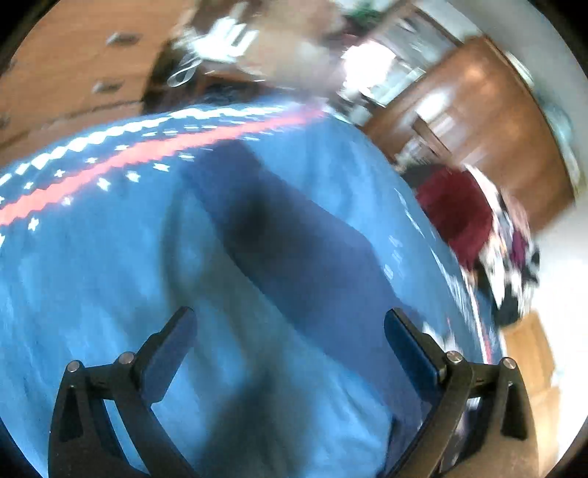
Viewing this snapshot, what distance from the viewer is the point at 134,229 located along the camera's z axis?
5.83 inches

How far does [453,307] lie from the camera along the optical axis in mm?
599

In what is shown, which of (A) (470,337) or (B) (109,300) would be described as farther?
(A) (470,337)

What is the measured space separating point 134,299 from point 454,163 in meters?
2.19

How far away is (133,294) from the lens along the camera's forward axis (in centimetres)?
12.6

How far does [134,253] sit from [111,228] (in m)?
0.03

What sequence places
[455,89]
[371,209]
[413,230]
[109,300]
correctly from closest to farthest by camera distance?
[109,300], [371,209], [413,230], [455,89]

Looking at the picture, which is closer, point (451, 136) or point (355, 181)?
point (355, 181)

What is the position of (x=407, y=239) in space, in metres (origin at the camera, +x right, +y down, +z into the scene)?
(0.291, -0.014, 0.515)

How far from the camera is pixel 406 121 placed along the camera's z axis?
1.50 m

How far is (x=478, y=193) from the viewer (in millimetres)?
1111

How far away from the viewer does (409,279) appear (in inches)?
16.31

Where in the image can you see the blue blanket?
(92, 275)

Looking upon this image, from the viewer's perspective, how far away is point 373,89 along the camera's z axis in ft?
5.68

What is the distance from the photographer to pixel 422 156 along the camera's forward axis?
1578 mm

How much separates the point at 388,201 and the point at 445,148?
1565 mm

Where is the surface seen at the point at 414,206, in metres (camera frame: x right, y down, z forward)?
(0.558, -0.178, 0.908)

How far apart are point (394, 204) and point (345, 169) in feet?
0.79
